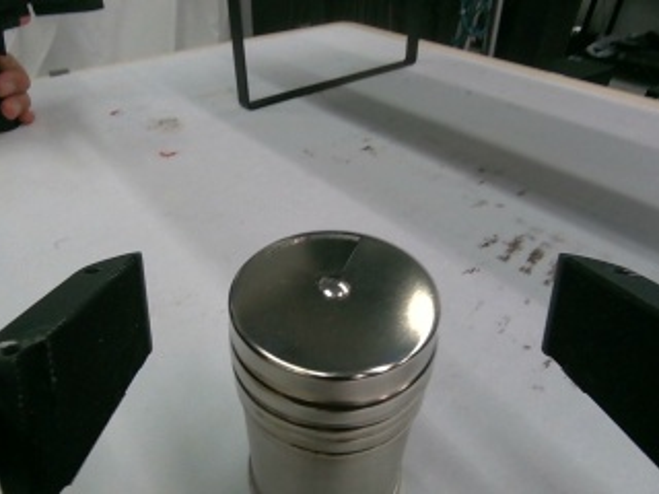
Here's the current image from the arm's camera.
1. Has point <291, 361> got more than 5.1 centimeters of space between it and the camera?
Yep.
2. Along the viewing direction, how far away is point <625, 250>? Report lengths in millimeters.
Roughly 230 millimeters.
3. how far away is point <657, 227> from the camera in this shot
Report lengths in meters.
I'd estimate 0.248 meters.
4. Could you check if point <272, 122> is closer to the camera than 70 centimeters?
Yep.
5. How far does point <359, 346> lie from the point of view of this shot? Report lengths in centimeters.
About 7.7 centimeters.
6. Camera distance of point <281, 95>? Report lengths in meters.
Looks like 0.379 meters.
